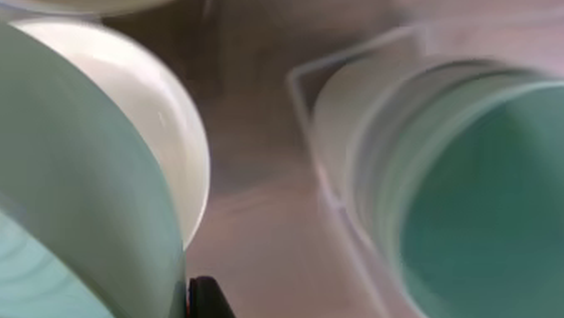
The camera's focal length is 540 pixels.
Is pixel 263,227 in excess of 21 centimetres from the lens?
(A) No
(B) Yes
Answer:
(B) Yes
